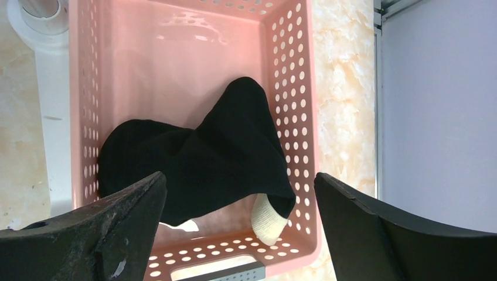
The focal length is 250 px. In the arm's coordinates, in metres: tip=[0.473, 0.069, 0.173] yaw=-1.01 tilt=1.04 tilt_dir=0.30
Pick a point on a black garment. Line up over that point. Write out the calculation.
Black garment: at (220, 160)
Spot straight below the gripper: (208, 175)
Error right in the picture: about 0.009 m
Error up in the picture: about 0.012 m
Picture right, in the arm's axes = (cos(yaw), sin(yaw)) = (cos(-1.01), sin(-1.01)) = (0.532, -0.847)
Picture up, in the arm's axes = (-sin(yaw), cos(yaw)) = (0.847, 0.532)
Move = error right * picture right + error up * picture up = 0.009 * (0.532, -0.847) + 0.012 * (0.847, 0.532) = (0.015, -0.001) m
New position = tip + move = (0.473, 0.069) + (0.015, -0.001) = (0.488, 0.068) m
Distance to move = sqrt(0.015^2 + (-0.001)^2) = 0.015 m
Lined up before the move (within 0.02 m)? 0.015 < 0.02, so yes
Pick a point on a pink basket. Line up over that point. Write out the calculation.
Pink basket: at (161, 51)
Spot straight below the gripper: (208, 175)
Error right in the picture: about -0.039 m
Error up in the picture: about 0.134 m
Picture right, in the arm's axes = (cos(yaw), sin(yaw)) = (cos(-1.01), sin(-1.01)) = (0.532, -0.847)
Picture up, in the arm's axes = (-sin(yaw), cos(yaw)) = (0.847, 0.532)
Move = error right * picture right + error up * picture up = -0.039 * (0.532, -0.847) + 0.134 * (0.847, 0.532) = (0.093, 0.104) m
New position = tip + move = (0.473, 0.069) + (0.093, 0.104) = (0.566, 0.173) m
Distance to move = sqrt(0.093^2 + 0.104^2) = 0.140 m
Lined up before the move (within 0.02 m)? 0.140 >= 0.02, so no
